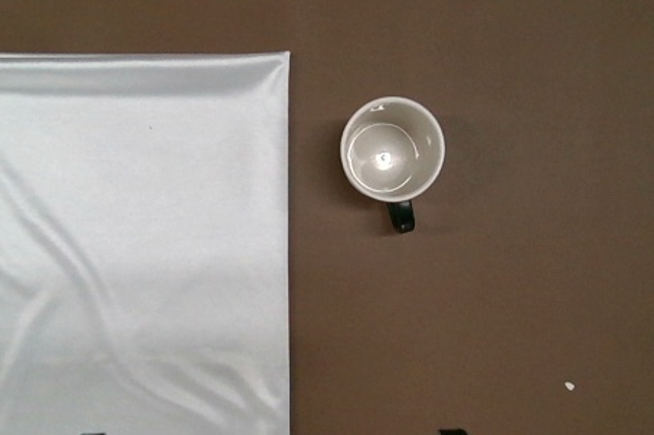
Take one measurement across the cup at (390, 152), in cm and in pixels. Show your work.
True span ≈ 10.7 cm
Opposite edges: (371, 196), (414, 101)
Apparent span = √((414 − 371)² + (196 − 101)²) = 104 px
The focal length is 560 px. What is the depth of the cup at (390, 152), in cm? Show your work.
Distance from the camera = focal length × true span ÷ apparent span = 560 × 10.7 ÷ 104 = 57.6 cm
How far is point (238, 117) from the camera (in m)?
0.596
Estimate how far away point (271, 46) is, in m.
0.593
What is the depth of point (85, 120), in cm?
60.1
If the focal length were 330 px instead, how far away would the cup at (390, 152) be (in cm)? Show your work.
Distance from the camera = focal length × true span ÷ apparent span = 330 × 10.7 ÷ 104 = 34.0 cm
